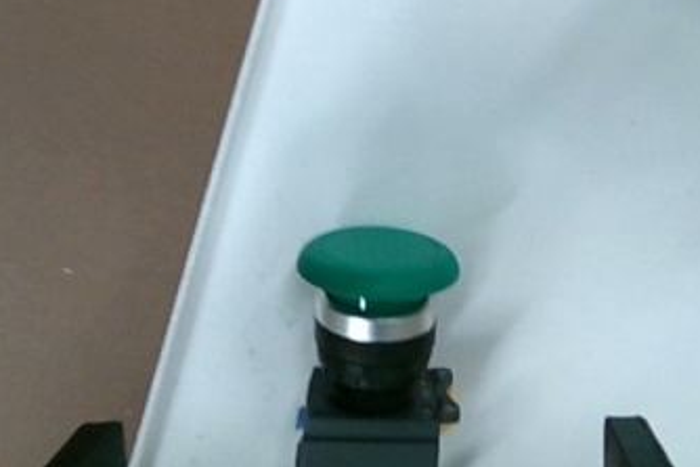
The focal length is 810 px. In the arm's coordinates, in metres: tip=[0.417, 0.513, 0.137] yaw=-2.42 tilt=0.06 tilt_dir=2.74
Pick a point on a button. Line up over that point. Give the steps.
Button: at (374, 352)
Going straight down, the gripper lands at: (367, 378)
Gap right in the picture ≈ 0.002 m
Gap up in the picture ≈ 0.006 m
Picture right, in the arm's axes = (cos(yaw), sin(yaw)) = (cos(-2.42), sin(-2.42)) = (-0.751, -0.661)
Picture up, in the arm's axes = (-sin(yaw), cos(yaw)) = (0.661, -0.751)
Move = gap right · picture right + gap up · picture up = 0.002 · (-0.751, -0.661) + 0.006 · (0.661, -0.751) = (0.002, -0.006) m
Target = tip + move = (0.417, 0.513) + (0.002, -0.006) = (0.419, 0.507) m
Length of the move = √(0.002² + (-0.006)²) = 0.006 m
Lined up already (within 0.02 m)? 0.006 < 0.02, so yes
